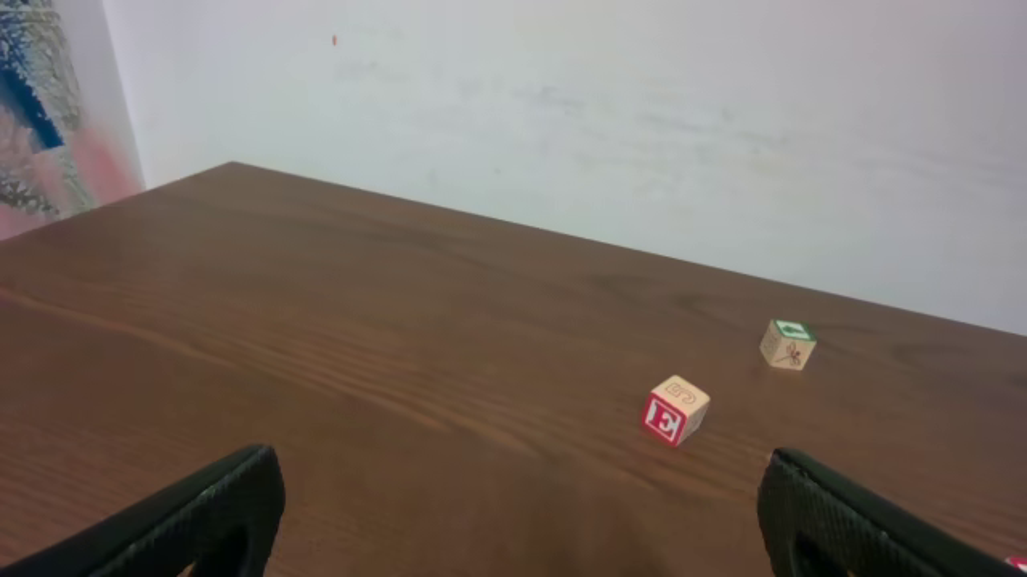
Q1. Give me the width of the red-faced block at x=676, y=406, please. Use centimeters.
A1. approximately 3.6 centimeters

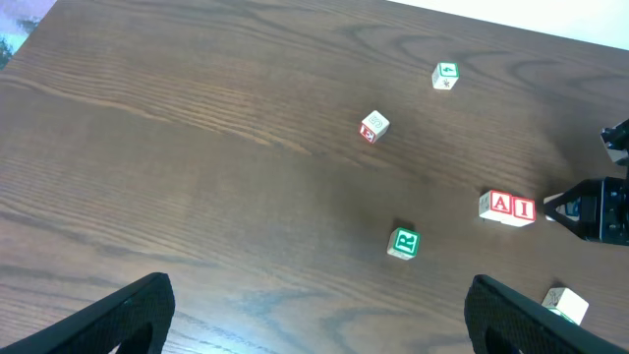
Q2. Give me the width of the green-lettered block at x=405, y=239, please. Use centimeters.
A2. approximately 3.5 centimeters

